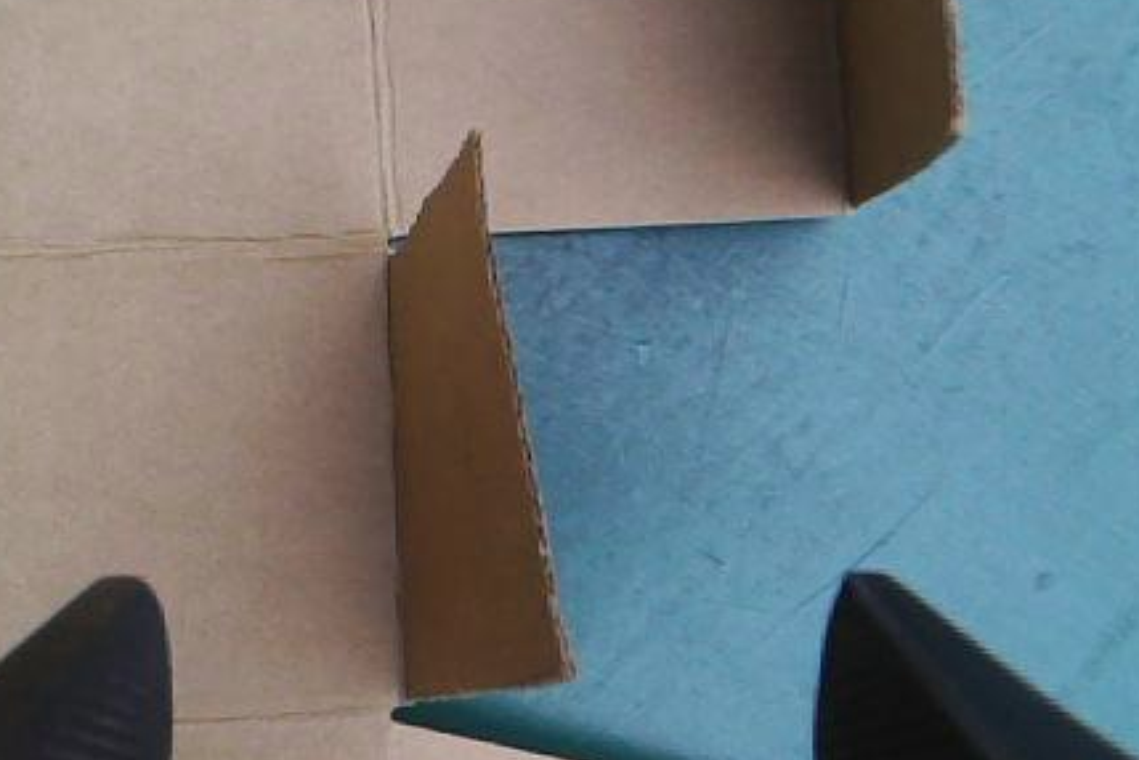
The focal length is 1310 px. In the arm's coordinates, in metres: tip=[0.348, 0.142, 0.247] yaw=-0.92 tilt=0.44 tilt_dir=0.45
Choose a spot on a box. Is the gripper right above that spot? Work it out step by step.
Box: at (35, 118)
Spot straight below the gripper: (410, 529)
Offset right in the image ≈ -0.081 m
Offset up in the image ≈ 0.084 m
Image right, in the arm's axes = (cos(yaw), sin(yaw)) = (cos(-0.92), sin(-0.92)) = (0.606, -0.796)
Image up, in the arm's axes = (-sin(yaw), cos(yaw)) = (0.796, 0.606)
Move = offset right × image right + offset up × image up = -0.081 × (0.606, -0.796) + 0.084 × (0.796, 0.606) = (0.018, 0.115) m
Target = tip + move = (0.348, 0.142) + (0.018, 0.115) = (0.366, 0.257) m
Length of the move = √(0.018² + 0.115²) = 0.116 m
Lined up (within 0.02 m)? 0.116 ≥ 0.02, so no
